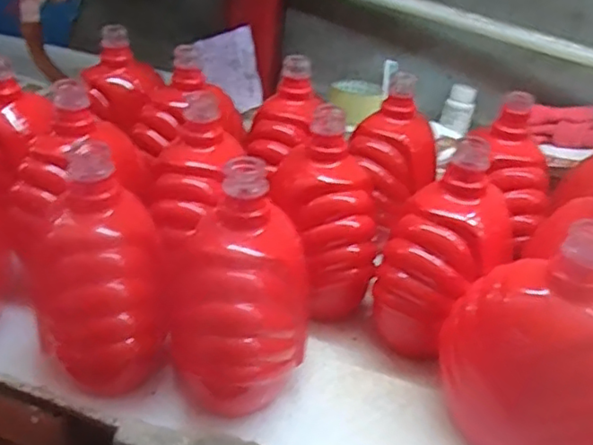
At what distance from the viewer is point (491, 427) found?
383mm

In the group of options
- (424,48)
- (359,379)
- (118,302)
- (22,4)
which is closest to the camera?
(118,302)

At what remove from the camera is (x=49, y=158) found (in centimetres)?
47.0

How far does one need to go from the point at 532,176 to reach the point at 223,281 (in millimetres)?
294

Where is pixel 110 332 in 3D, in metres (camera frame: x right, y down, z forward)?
(-0.116, 0.069, 0.376)

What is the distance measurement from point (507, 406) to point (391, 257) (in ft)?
0.414

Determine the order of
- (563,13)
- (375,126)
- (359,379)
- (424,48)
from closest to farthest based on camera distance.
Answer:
(359,379)
(375,126)
(563,13)
(424,48)

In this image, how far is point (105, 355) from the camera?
1.261 ft

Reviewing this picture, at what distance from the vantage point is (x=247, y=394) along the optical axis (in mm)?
394

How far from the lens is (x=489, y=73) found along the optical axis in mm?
837

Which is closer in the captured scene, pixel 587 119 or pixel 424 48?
pixel 587 119

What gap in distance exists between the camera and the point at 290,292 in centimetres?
40.3

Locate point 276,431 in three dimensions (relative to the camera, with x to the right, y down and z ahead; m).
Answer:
(-0.013, 0.141, 0.402)

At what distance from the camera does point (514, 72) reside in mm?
818

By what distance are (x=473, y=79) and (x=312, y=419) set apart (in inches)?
23.68

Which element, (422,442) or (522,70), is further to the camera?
(522,70)

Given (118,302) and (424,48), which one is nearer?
(118,302)

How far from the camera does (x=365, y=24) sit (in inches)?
33.73

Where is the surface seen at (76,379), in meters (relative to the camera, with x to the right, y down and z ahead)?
(-0.147, 0.105, 0.401)

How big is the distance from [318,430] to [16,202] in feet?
0.952

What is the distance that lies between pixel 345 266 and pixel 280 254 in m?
0.086

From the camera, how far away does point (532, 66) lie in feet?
2.620

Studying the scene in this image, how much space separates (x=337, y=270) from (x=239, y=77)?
43.6 cm
